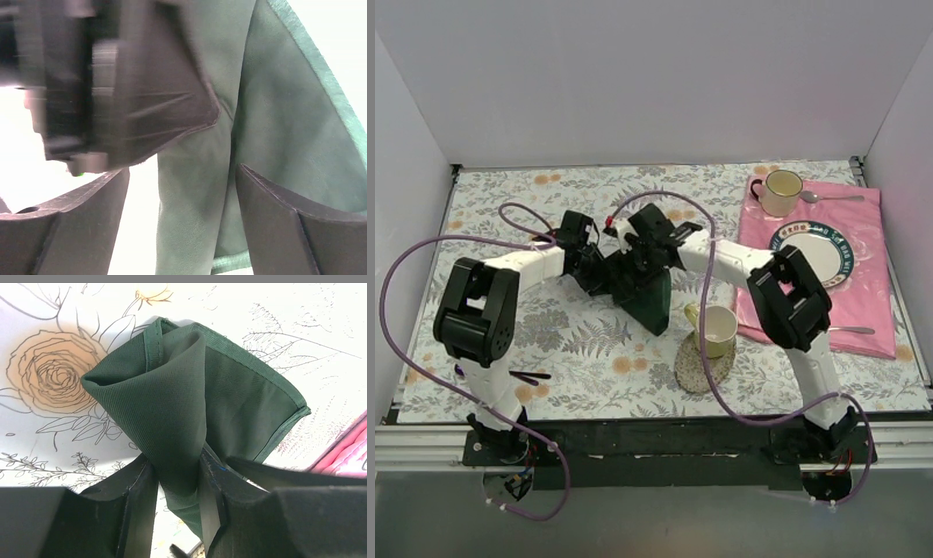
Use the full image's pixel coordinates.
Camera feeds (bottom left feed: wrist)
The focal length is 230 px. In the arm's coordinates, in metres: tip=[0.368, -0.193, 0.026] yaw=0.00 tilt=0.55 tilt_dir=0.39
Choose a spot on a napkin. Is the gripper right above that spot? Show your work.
Napkin: pixel (189, 381)
Where the gripper would land: (177, 449)
Offset right in the picture ≈ 0.000 m
Offset up in the picture ≈ 0.057 m
Picture right, in the arm's axes = (cos(yaw), sin(yaw)) = (cos(0.00), sin(0.00)) = (1.000, 0.000)
Picture up, in the arm's axes = (-sin(yaw), cos(yaw)) = (0.000, 1.000)
Move = offset right × picture right + offset up × picture up = 0.000 × (1.000, 0.000) + 0.057 × (0.000, 1.000) = (0.000, 0.057) m
Goal = tip + move = (0.368, -0.193) + (0.000, 0.057) = (0.368, -0.136) m
Distance to move = √(0.000² + 0.057²) = 0.057 m
Lined up (within 0.02 m)? 0.057 ≥ 0.02, so no
